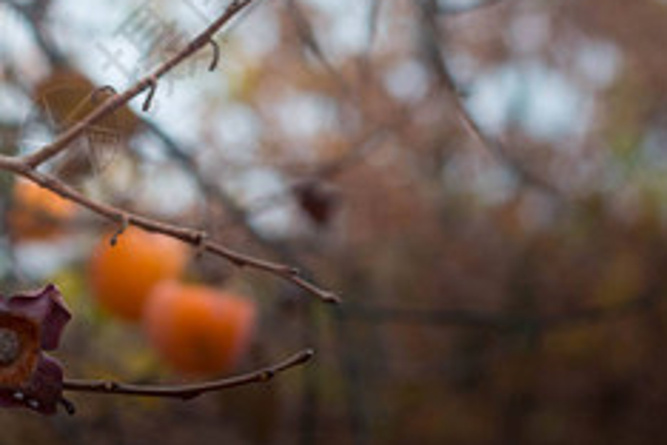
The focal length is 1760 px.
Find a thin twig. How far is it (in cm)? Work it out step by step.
Pixel: (195, 386)
Endpoints: (66, 389), (312, 357)
Apparent size = sqrt((312 - 66)^2 + (389 - 357)^2) = 248 px
Actual size ≈ 7.1 cm
Depth = focal length * actual size / apparent size = 1760 * 7.1 / 248 = 50.4 cm
